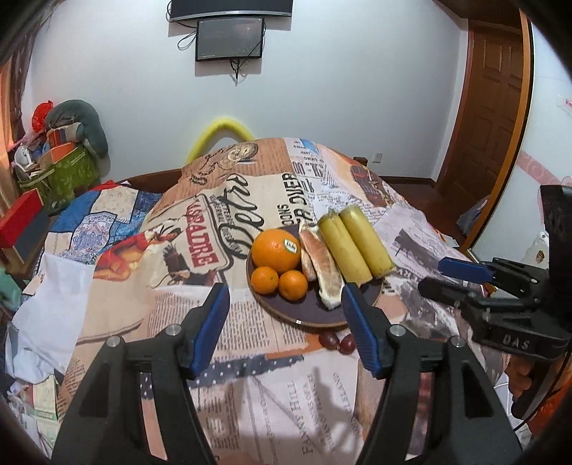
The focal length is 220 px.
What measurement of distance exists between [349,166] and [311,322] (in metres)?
0.561

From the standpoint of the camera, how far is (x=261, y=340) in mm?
221

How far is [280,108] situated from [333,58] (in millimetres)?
524

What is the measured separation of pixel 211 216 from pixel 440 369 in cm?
39.1

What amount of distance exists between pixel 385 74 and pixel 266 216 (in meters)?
1.633

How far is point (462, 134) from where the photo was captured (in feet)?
4.786

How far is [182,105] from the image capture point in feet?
3.676

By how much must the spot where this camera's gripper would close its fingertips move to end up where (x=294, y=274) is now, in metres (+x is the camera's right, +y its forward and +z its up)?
(0.009, 0.133, -0.018)

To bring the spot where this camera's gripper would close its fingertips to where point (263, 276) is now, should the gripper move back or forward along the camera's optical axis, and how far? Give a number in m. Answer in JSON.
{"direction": "forward", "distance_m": 0.122}

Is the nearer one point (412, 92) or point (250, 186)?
point (250, 186)

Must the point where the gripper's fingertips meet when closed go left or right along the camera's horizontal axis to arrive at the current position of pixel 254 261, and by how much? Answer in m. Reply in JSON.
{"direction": "left", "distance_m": 0.043}

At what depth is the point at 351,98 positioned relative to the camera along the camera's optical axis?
1354 millimetres

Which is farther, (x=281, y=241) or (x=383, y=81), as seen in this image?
(x=383, y=81)

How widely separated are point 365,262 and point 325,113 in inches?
56.24

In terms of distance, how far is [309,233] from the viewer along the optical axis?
0.987 ft

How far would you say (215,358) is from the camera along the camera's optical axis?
19.5 cm

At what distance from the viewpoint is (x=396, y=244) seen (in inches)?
14.63

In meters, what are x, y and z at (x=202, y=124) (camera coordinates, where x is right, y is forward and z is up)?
(-0.550, 1.244, 0.696)

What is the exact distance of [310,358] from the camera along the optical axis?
21.0 cm

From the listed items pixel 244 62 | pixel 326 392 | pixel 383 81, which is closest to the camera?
pixel 326 392

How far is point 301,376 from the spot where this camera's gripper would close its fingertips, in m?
0.131

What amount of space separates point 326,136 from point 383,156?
616mm

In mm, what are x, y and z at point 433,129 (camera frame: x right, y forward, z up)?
(1443, 1642, 998)

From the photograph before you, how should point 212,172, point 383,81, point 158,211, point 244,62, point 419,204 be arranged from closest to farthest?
point 158,211
point 212,172
point 244,62
point 383,81
point 419,204

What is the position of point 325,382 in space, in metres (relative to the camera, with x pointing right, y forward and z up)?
(0.040, 0.184, -0.155)

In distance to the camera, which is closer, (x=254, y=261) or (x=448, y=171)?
(x=254, y=261)

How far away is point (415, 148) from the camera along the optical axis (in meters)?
1.760
